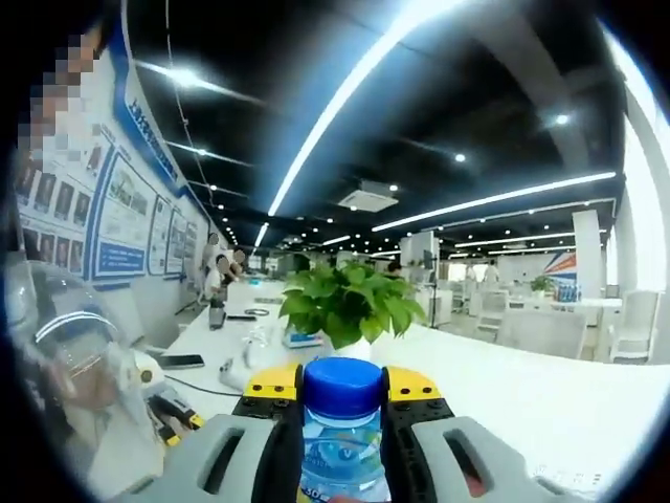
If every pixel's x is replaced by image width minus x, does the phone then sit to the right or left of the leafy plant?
right
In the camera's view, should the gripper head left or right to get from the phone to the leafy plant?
right
